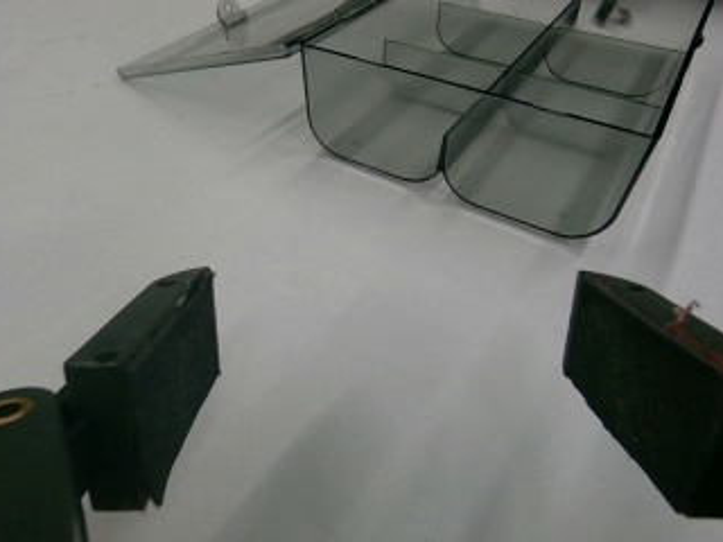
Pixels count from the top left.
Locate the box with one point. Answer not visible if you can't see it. (498,125)
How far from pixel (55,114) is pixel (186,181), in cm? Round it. 9 cm
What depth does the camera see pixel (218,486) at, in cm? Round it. 11 cm
